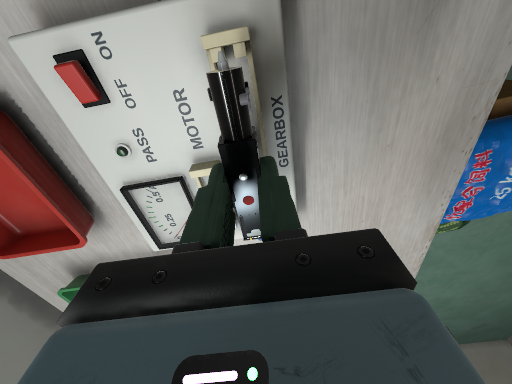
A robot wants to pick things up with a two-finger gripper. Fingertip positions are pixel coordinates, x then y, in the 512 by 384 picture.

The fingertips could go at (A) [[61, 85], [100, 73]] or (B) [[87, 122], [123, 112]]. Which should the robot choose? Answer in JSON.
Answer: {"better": "A", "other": "misses"}

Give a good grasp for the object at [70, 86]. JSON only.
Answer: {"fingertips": [[59, 88], [105, 76]]}

